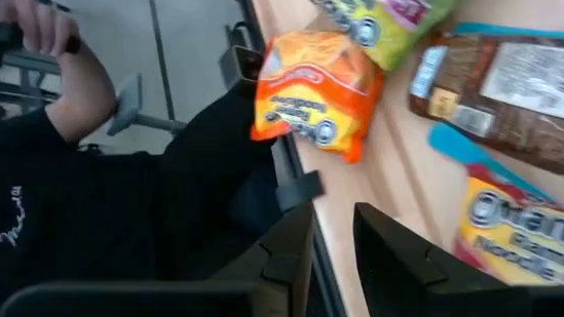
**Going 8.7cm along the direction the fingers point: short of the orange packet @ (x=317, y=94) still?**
yes

